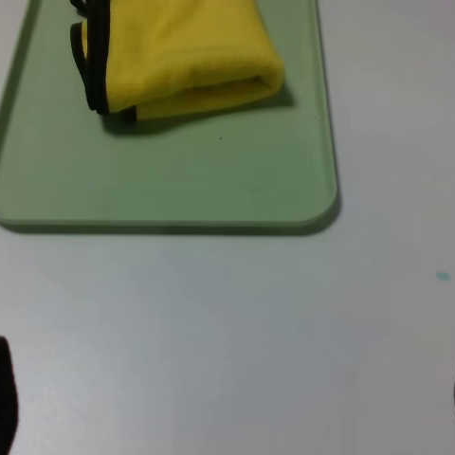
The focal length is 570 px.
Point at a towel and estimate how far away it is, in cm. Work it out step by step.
Location: (154, 59)
Edge pixels: (75, 59), (280, 59)
Span in the image = 280 - 75 = 205 px
Physical span: about 16.8 cm
Depth = focal length * physical span / span in the image = 570 * 16.8 / 205 = 46.7 cm
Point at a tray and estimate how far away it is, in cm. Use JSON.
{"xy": [249, 170], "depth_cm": 45.4}
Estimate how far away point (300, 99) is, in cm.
49.3
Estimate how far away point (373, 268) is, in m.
0.411
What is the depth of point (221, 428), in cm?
35.4
